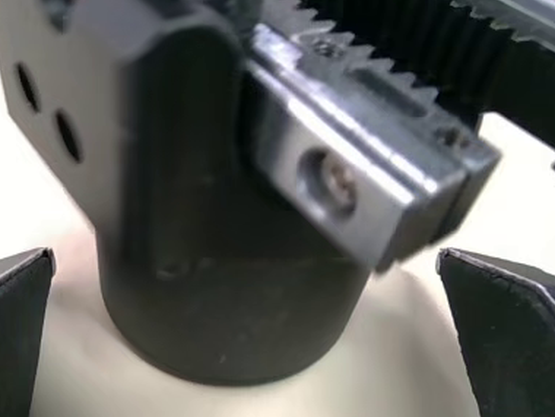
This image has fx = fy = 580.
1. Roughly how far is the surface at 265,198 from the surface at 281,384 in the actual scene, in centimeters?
The segment joining the surface at 265,198 and the surface at 281,384 has a length of 4.8cm.
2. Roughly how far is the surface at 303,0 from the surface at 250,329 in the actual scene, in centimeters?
The segment joining the surface at 303,0 and the surface at 250,329 has a length of 4.7cm.
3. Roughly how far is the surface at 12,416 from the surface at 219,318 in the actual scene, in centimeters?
The segment joining the surface at 12,416 and the surface at 219,318 has a length of 3.2cm.
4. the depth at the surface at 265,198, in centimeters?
The surface at 265,198 lies at roughly 6.4cm from the camera.
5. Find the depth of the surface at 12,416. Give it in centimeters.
The camera sees the surface at 12,416 at a depth of 7.6cm.
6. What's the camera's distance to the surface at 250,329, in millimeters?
The surface at 250,329 lies at roughly 87mm from the camera.
